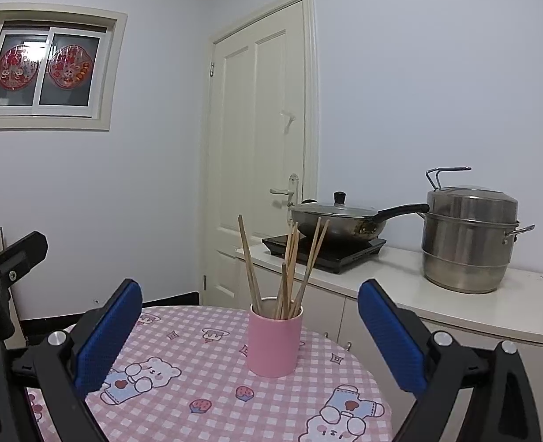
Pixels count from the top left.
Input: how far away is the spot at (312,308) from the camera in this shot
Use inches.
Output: About 25.6 in.
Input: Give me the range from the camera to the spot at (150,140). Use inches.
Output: About 62.5 in.
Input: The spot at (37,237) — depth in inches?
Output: About 4.6 in.
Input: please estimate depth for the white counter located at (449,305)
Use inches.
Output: About 18.3 in.
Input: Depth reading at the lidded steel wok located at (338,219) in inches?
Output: About 28.7 in.
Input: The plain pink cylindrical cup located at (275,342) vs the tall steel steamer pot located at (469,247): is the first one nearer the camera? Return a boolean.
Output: True
